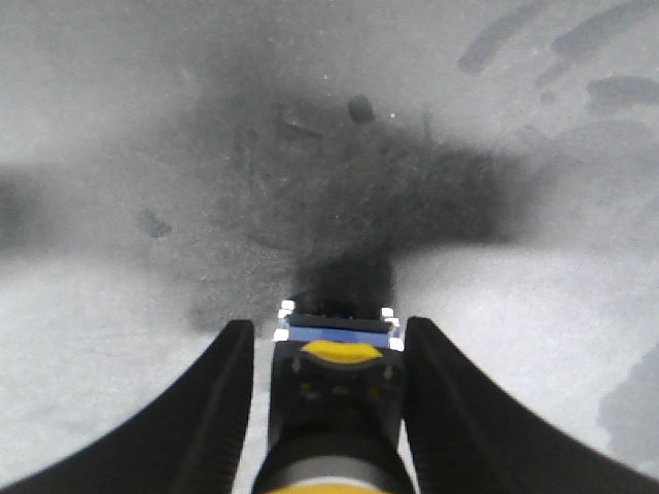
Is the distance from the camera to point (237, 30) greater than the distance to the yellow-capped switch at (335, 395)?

Yes

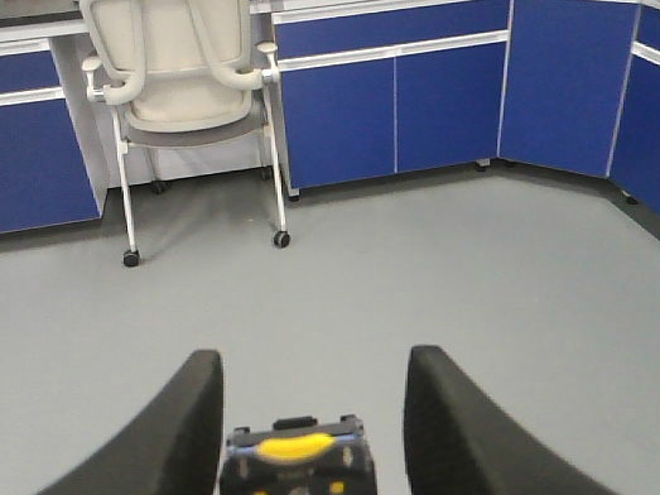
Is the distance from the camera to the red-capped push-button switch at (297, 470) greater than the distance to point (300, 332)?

No

